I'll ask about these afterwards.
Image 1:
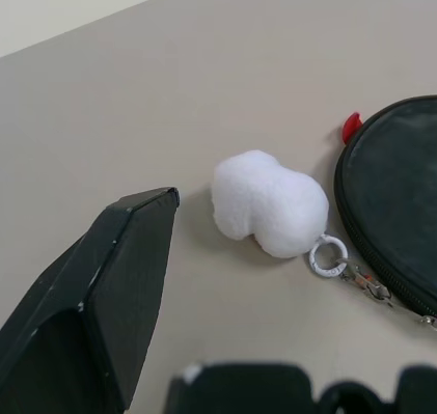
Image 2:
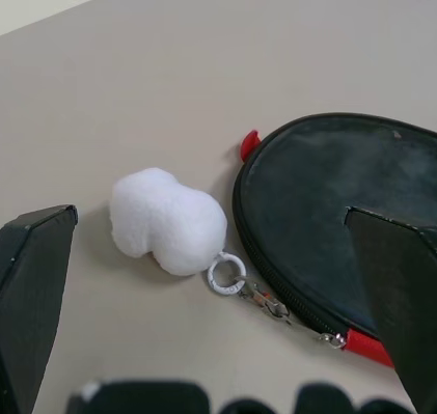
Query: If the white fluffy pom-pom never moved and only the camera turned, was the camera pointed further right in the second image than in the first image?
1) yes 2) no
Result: 1
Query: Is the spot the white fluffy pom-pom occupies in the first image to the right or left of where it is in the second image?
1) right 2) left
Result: 1
